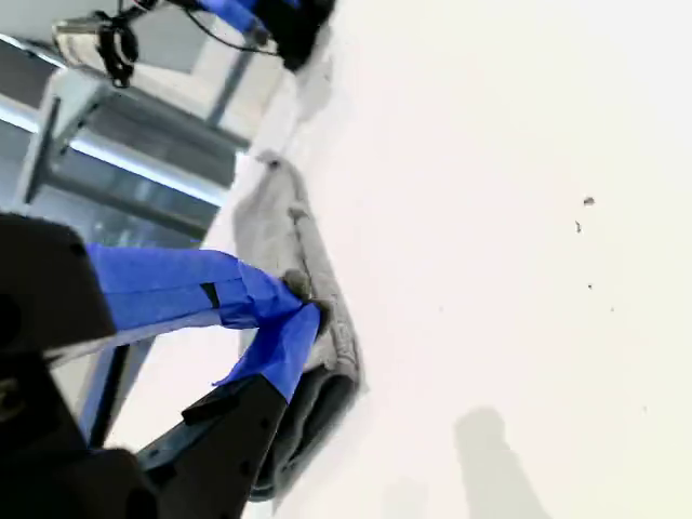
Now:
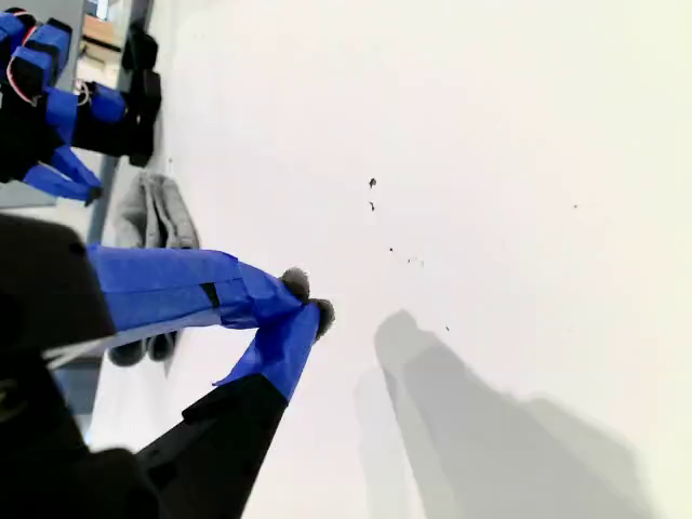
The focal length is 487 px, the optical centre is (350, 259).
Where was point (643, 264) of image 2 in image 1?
out of view
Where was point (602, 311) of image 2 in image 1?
out of view
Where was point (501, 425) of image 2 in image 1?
out of view
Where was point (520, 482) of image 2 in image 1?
out of view
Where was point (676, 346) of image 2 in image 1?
out of view
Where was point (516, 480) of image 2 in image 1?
out of view
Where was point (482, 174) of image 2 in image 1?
out of view
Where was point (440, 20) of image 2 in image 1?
out of view
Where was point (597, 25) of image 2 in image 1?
out of view
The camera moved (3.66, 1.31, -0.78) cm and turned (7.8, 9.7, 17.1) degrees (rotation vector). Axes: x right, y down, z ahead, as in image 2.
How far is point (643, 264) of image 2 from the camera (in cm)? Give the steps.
Match in image 1: out of view, so can't triangulate
Depth by eye ≈ 8.8 cm
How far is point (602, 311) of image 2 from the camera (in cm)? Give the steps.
Match in image 1: out of view, so can't triangulate
Depth by eye ≈ 9.3 cm
